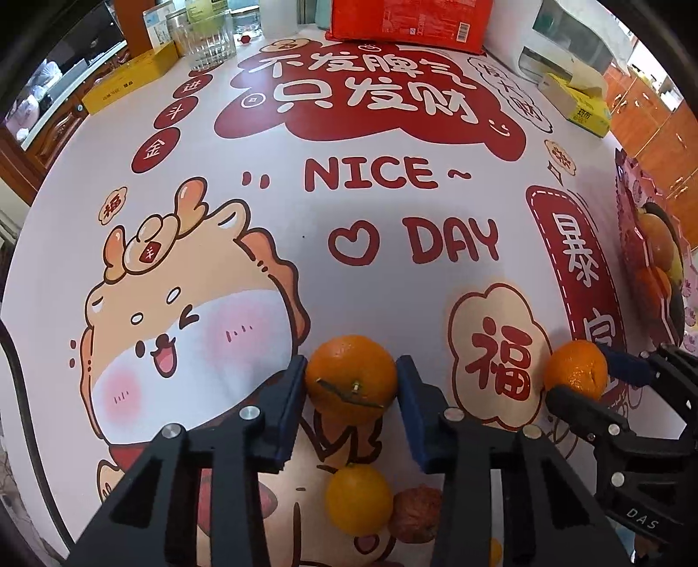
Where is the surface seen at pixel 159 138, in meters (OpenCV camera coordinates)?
(-0.187, -0.156, 0.183)

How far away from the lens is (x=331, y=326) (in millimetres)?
137

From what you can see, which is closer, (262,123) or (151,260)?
(151,260)

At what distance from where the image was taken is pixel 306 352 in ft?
0.433

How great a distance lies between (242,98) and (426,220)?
0.722 feet

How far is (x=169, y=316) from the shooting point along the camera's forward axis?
5.22 inches

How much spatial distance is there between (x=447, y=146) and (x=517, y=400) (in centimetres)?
19.7

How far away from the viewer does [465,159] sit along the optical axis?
0.183m

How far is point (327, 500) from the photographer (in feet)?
0.301

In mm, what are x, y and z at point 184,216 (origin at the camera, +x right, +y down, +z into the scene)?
(-112, -54, 154)

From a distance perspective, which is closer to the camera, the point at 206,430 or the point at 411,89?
the point at 206,430

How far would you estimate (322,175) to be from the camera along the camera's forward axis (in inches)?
6.62

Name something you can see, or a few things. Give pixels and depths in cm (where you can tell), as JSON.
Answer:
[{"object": "festive printed table cover", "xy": [371, 278], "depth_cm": 14.6}, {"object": "drinking glass", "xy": [207, 41]}, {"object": "small yellow citrus", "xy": [358, 498], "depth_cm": 8.8}]

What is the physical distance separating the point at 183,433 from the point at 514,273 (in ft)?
0.637

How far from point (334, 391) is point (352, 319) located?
0.157ft

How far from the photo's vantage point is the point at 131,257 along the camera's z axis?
0.143m

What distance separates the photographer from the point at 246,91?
20.7cm

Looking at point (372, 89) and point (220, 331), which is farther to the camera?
point (372, 89)
